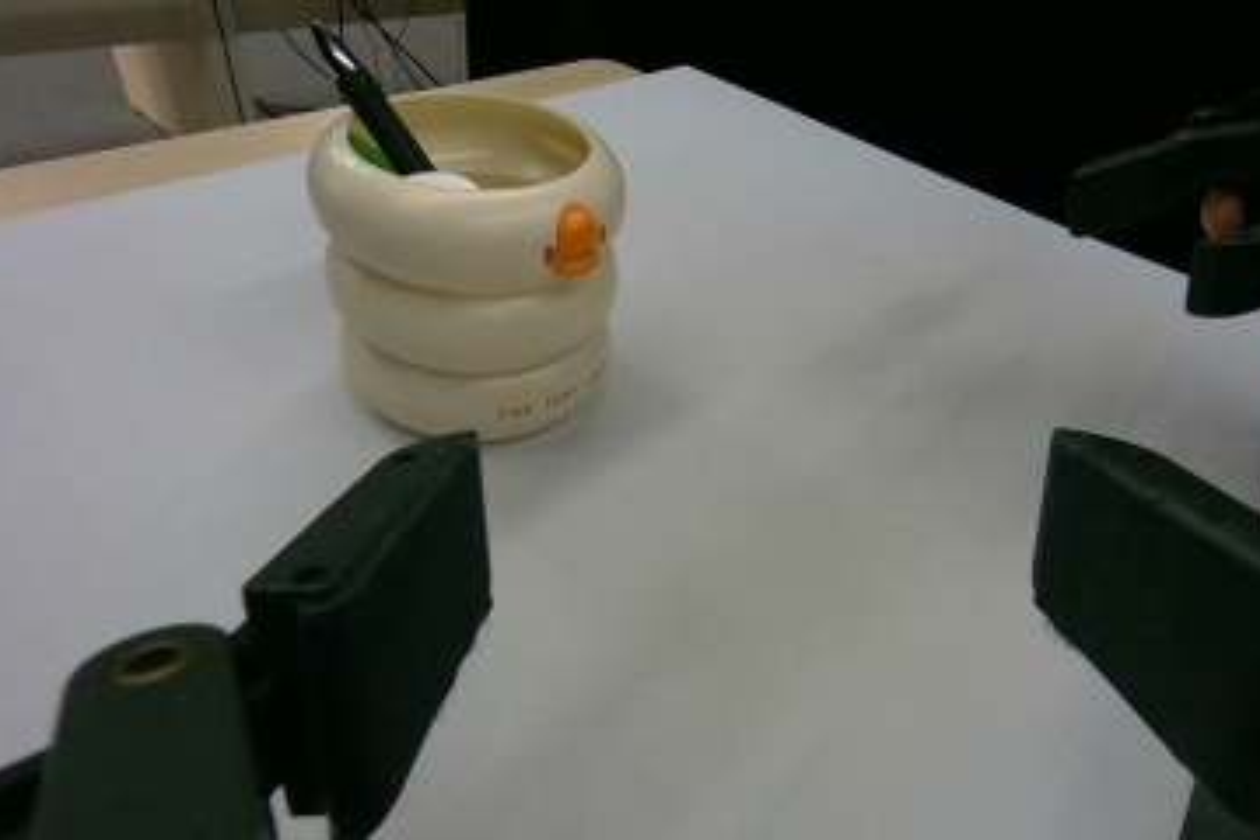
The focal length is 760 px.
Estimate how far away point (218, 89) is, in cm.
148.6
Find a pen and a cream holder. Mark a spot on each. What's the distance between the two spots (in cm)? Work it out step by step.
Pen: at (362, 92), depth ≈ 24.0 cm
Cream holder: at (470, 271), depth ≈ 22.6 cm
Offset across the image ≈ 7.2 cm
Depth offset = 24.0 - 22.6 = 1.4 cm
Total distance = √(offset across the image² + depth offset²) = √(7.2² + 1.4²) = 7.3 cm
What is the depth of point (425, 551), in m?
0.08
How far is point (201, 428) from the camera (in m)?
0.27
